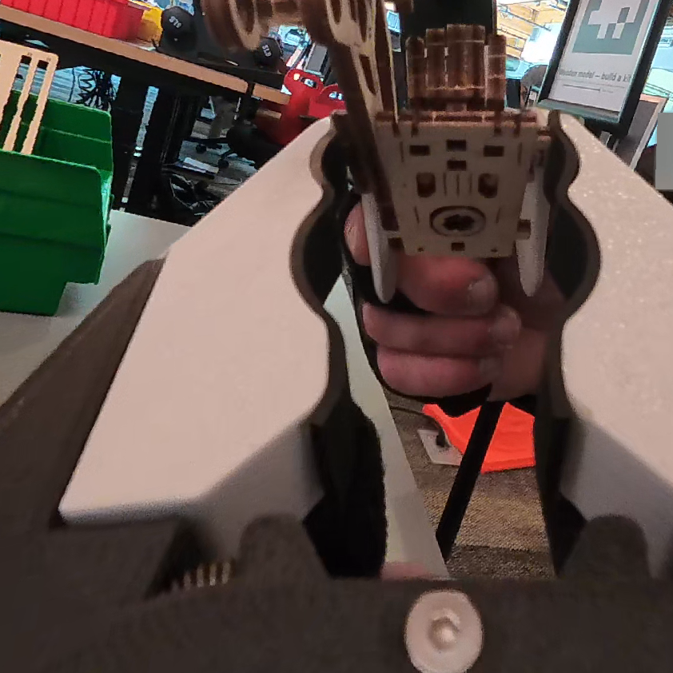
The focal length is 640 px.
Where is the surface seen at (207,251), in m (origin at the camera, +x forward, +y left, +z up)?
(0.098, 0.018, 0.013)

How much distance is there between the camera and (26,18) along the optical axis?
4.843 feet

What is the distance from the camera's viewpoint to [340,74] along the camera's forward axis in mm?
111

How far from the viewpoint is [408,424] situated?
1.888 meters

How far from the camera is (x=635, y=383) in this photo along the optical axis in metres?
0.072

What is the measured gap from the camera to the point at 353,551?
28.6 cm

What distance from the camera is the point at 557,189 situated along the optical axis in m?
0.116

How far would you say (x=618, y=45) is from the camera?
2.141 feet

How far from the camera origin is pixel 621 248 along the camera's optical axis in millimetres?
87

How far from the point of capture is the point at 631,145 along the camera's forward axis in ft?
4.047
